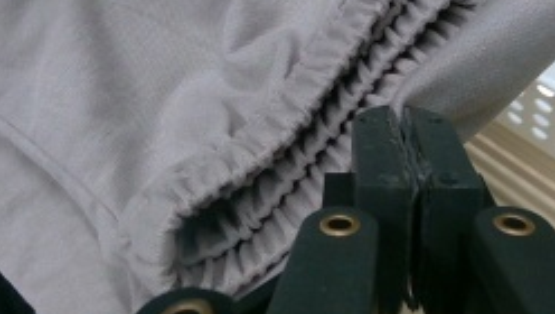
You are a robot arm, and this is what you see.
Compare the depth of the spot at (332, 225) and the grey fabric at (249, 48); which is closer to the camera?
the spot at (332, 225)
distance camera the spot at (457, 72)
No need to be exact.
about 11 cm
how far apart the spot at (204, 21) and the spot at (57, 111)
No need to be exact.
about 6 cm
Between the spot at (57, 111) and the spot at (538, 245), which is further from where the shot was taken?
the spot at (57, 111)
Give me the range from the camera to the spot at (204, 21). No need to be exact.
about 19 cm
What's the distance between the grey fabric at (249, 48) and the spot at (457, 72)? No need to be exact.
about 9 cm
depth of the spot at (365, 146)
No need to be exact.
about 9 cm
